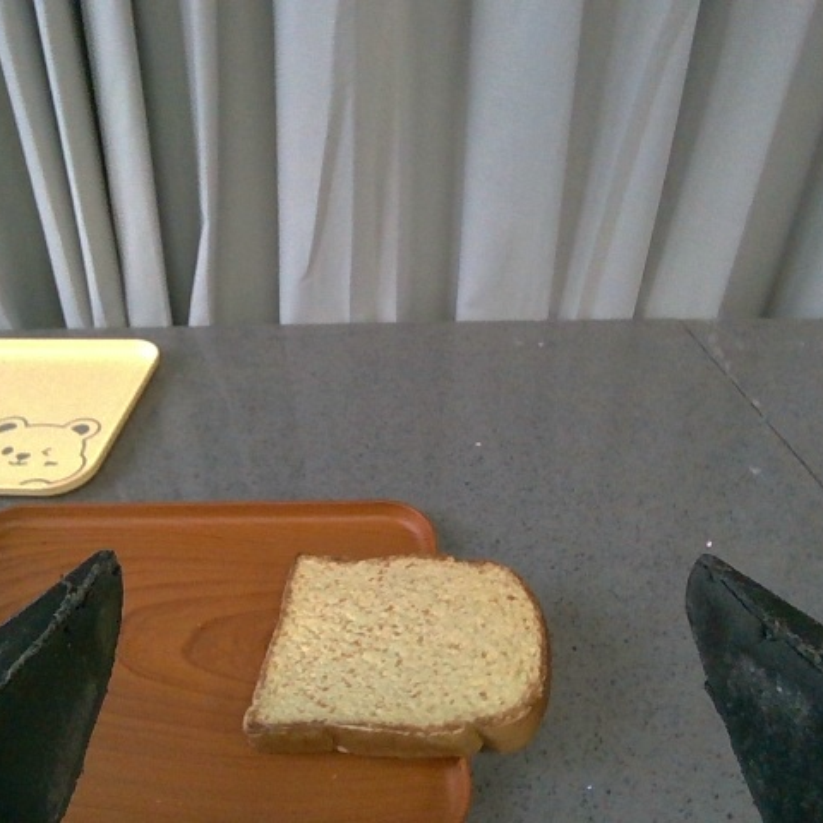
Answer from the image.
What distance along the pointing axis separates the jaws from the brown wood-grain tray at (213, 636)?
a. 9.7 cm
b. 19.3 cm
b
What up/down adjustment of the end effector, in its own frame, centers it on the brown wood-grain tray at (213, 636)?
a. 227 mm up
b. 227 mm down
b
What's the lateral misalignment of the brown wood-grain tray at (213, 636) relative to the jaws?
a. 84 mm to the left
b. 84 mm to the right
a
